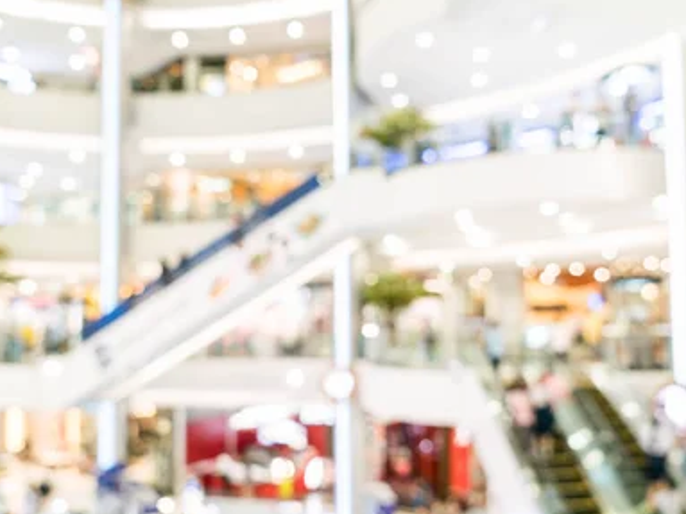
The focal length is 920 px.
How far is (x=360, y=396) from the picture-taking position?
57.7 ft

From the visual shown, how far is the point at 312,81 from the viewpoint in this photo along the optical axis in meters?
20.0

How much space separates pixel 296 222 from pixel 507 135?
3.98 m

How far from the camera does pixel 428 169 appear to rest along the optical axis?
44.7ft

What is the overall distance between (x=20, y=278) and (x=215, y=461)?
20.6 feet

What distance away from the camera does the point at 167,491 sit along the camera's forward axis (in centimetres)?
2156

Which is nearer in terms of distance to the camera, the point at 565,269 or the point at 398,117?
the point at 398,117

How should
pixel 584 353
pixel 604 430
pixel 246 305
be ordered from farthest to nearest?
pixel 246 305 → pixel 584 353 → pixel 604 430

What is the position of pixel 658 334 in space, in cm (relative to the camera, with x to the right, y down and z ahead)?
(435, 106, 1261)

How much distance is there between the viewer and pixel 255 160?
71.1 ft

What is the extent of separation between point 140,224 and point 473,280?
25.0 feet

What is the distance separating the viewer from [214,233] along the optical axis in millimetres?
20487

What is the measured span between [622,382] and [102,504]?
9737 millimetres

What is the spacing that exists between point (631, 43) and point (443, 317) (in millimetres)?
8077

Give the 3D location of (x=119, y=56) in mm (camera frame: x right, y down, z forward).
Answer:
(-4877, -4367, 20176)

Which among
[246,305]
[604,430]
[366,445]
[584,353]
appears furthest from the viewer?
[366,445]

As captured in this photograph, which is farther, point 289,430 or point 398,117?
point 289,430

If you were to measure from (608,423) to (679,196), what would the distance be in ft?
10.1

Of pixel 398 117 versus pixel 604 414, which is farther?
pixel 398 117

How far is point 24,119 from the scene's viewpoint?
19.8 meters

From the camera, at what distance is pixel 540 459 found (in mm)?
10520

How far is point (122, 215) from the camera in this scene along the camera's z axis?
20437mm

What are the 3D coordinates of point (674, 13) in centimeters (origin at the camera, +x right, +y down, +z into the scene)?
(405, -297, 1126)
